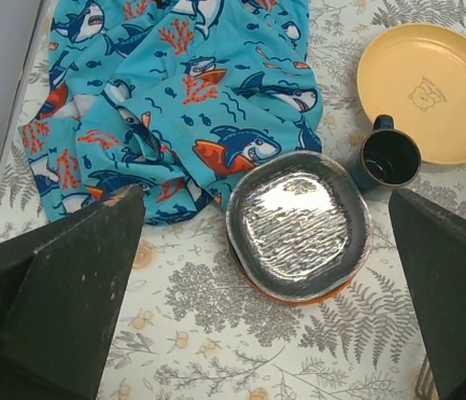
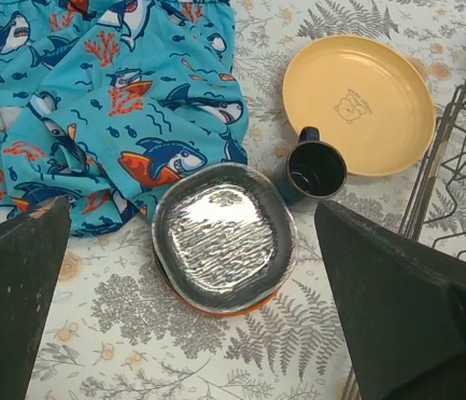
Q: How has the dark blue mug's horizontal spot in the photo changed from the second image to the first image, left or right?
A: right
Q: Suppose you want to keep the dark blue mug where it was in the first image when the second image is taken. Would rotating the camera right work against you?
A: yes
